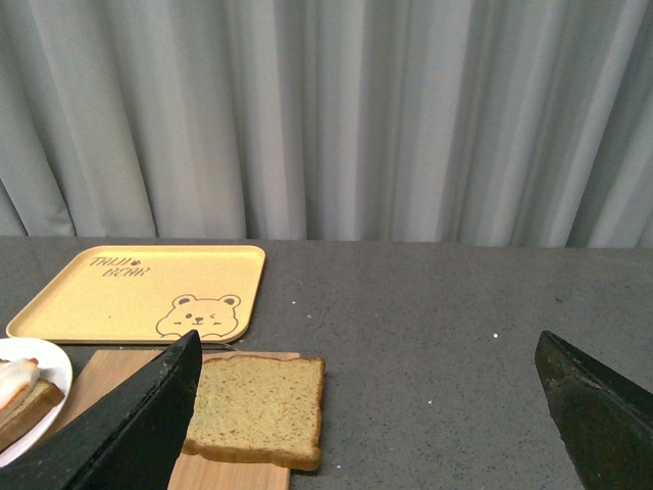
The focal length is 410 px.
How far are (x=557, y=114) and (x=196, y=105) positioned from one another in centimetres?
56.4

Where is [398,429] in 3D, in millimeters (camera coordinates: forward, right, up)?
(400, 71, -177)

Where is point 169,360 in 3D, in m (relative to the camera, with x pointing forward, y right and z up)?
(0.084, -0.033, -0.023)

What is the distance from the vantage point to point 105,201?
0.695m

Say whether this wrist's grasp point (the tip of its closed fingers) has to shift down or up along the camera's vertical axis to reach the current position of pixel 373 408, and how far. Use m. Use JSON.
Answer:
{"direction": "down", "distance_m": 0.143}

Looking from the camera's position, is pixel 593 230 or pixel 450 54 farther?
pixel 593 230

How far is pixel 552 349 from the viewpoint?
0.306 feet

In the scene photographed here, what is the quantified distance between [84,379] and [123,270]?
0.804ft

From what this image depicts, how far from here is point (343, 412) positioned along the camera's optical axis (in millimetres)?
418

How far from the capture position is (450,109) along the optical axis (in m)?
0.619

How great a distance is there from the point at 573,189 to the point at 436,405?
1.526 ft

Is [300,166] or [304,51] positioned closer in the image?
[304,51]

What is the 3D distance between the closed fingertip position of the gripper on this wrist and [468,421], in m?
0.366

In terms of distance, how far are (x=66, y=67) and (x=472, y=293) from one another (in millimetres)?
667

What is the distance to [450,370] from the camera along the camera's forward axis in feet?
1.527

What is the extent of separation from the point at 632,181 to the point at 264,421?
2.194 feet

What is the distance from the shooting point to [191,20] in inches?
21.82

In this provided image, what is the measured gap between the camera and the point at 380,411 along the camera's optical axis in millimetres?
418

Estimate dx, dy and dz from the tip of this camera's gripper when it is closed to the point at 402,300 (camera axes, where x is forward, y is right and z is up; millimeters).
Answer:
(480, 100, -50)

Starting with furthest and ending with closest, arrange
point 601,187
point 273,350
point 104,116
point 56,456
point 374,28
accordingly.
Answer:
point 601,187 → point 104,116 → point 374,28 → point 273,350 → point 56,456

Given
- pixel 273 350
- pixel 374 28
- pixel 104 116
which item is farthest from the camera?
pixel 104 116

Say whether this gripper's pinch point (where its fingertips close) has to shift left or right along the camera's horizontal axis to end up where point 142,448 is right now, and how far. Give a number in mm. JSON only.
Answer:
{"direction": "left", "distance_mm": 42}

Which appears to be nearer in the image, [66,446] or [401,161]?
[66,446]

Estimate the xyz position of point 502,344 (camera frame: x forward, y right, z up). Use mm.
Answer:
(502, 218, -117)

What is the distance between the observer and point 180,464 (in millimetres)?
357

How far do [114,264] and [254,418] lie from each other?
0.419m

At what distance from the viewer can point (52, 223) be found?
72.7cm
